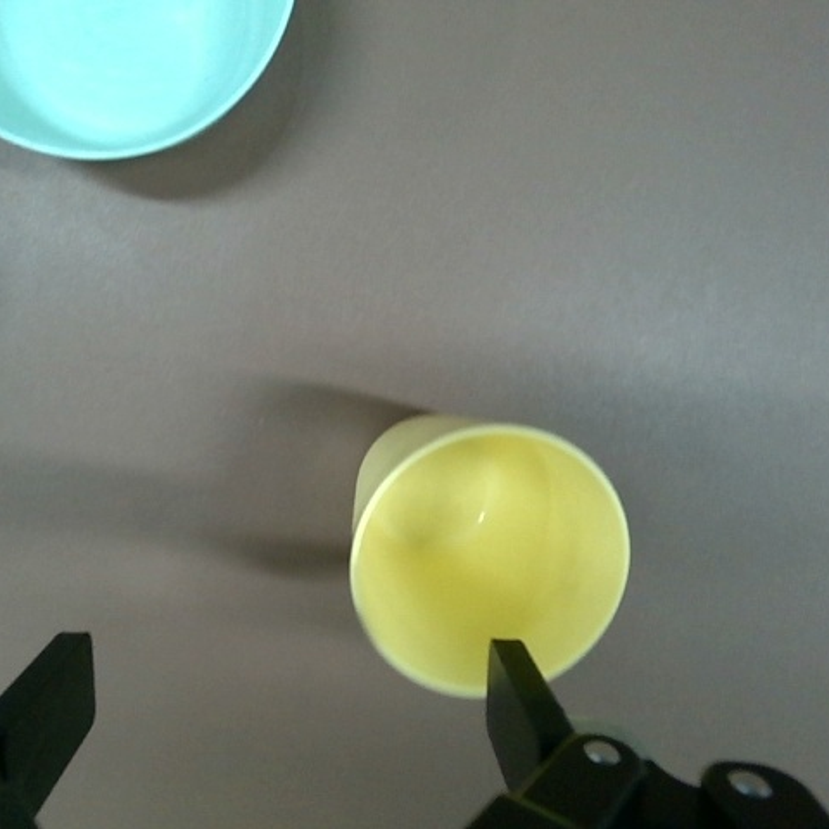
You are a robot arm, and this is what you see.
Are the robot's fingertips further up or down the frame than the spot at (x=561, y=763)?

Up.

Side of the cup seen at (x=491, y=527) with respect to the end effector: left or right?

Right.

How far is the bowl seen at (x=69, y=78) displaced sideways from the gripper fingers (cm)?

Left: 7.9 cm.

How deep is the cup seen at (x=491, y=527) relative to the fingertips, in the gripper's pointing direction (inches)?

3.4 in.

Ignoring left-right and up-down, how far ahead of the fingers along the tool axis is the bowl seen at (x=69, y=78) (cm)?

7.6 cm.

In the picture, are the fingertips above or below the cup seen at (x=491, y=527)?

Below.

